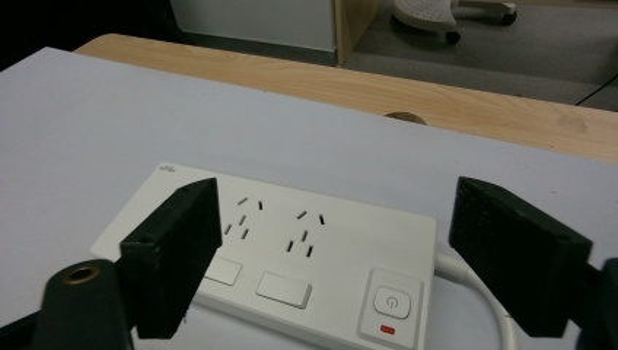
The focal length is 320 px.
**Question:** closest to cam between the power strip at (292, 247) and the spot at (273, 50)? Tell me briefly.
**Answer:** the power strip at (292, 247)

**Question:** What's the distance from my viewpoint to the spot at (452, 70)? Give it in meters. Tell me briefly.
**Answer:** Close to 1.413 m.

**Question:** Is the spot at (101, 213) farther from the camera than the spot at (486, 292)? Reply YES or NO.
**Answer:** YES

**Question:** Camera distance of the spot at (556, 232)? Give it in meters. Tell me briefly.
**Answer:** 0.065 m.

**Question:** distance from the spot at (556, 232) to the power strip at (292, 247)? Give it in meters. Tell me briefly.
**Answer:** approx 0.146 m

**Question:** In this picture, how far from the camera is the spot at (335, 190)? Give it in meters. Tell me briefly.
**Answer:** That's 0.249 m.

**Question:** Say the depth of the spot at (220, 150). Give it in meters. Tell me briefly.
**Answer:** Its depth is about 0.294 m.

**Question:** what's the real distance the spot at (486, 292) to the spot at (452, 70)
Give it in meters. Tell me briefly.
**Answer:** Best guess: 1.447 m.

